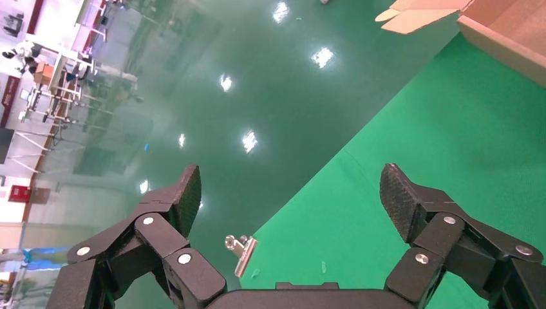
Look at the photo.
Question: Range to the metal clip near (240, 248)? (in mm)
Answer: Roughly 531 millimetres from the viewpoint.

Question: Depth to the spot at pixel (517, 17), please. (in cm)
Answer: Estimated at 28.7 centimetres.

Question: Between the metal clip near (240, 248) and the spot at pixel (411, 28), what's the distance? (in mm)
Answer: The distance is about 447 millimetres.

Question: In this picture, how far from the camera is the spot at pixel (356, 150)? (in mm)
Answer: Close to 395 millimetres.

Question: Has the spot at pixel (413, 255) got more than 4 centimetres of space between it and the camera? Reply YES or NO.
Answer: YES

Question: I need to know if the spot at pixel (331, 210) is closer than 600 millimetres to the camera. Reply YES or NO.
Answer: YES

